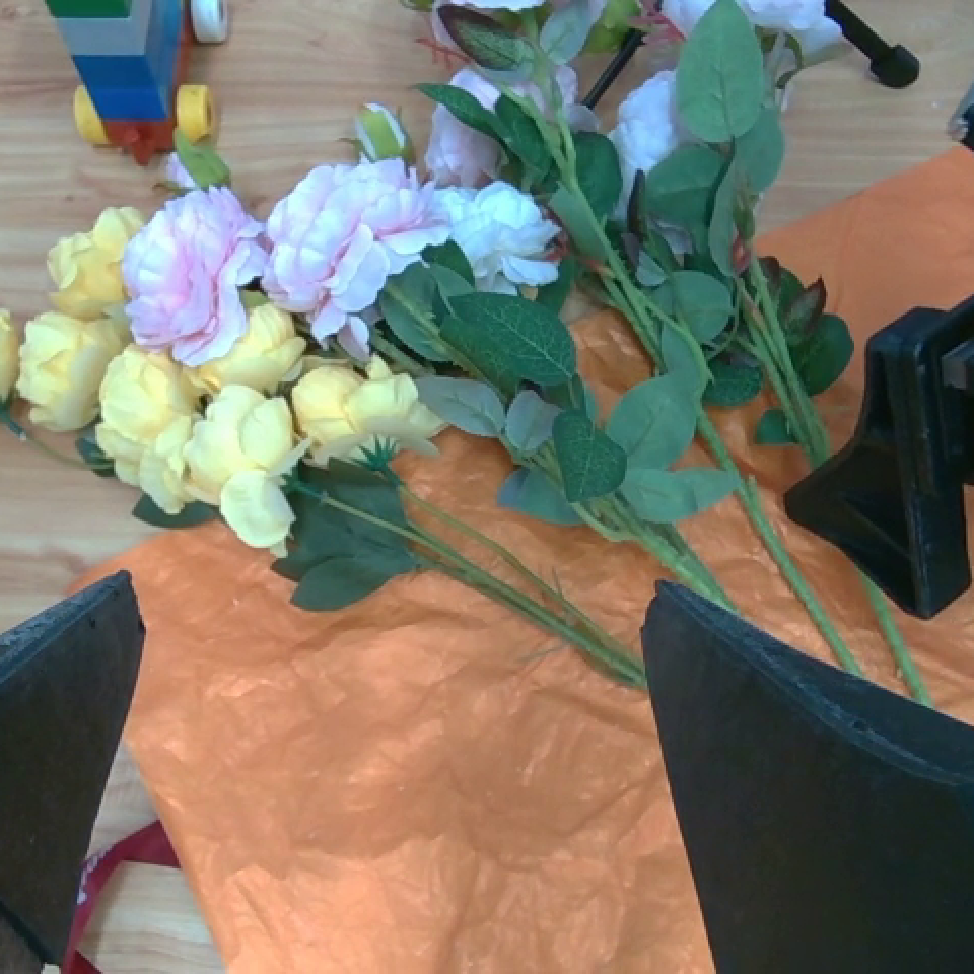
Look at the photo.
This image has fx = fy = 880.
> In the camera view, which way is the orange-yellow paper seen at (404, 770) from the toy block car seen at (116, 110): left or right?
Right.
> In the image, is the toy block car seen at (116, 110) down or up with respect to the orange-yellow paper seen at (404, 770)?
Up.
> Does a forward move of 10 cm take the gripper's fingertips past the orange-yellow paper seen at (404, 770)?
Yes.
